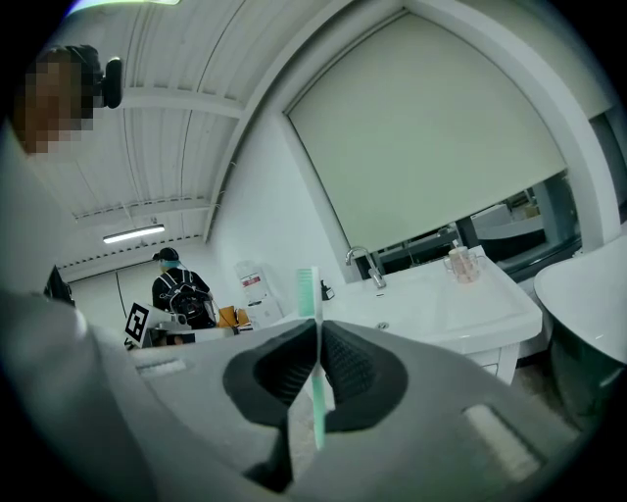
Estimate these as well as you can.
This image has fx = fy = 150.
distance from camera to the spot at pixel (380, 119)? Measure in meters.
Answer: 0.74 meters
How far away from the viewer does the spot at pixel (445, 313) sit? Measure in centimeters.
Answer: 31 centimeters
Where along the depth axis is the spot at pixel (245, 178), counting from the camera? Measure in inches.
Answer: 65 inches
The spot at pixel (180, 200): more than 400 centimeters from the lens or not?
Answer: no
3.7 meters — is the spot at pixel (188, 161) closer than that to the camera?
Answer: yes
